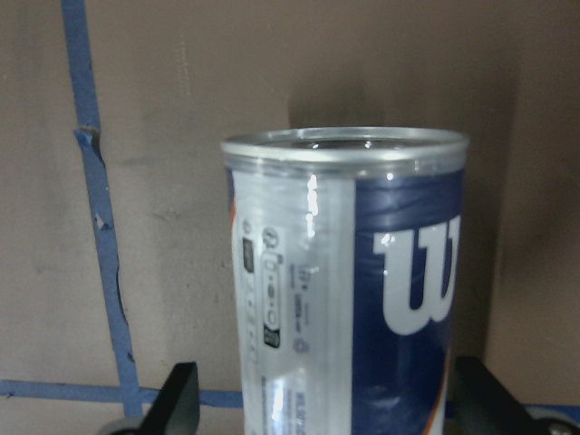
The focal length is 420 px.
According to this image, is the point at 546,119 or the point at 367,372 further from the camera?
the point at 546,119

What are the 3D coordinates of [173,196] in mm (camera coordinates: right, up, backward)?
(-54, 8, -184)

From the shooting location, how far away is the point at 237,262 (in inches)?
5.00

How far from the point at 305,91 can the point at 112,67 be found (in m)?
0.080

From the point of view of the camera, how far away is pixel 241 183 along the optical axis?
11.5cm

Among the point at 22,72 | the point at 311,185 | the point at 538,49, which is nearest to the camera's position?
the point at 311,185

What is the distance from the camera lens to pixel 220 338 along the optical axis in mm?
201

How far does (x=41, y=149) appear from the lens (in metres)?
0.184

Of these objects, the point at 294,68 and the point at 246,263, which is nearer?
the point at 246,263

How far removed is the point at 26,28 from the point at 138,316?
13.4cm

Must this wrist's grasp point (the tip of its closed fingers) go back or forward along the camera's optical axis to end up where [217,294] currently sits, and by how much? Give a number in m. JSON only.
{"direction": "forward", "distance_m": 0.035}

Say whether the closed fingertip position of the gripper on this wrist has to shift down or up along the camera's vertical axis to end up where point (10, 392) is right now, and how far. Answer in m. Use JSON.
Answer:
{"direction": "down", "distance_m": 0.036}

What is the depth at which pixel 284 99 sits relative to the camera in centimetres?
16.9

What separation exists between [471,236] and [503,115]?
0.050m

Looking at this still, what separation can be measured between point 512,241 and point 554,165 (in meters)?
0.034

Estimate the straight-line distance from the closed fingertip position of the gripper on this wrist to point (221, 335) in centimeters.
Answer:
6.2

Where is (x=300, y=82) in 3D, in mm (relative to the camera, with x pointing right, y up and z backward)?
(2, 52, -166)

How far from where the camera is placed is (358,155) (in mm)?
101

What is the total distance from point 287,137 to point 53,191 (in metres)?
0.110

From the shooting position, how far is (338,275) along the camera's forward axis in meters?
0.109

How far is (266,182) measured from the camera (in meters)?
0.109

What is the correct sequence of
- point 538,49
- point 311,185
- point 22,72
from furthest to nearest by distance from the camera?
point 22,72, point 538,49, point 311,185

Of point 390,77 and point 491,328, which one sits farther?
point 491,328

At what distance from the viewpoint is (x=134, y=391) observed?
0.214m

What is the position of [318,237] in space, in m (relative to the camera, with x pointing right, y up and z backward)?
(0.006, -0.006, -0.107)

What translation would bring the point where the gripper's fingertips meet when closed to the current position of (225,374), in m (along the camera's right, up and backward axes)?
(-0.045, -0.019, -0.047)
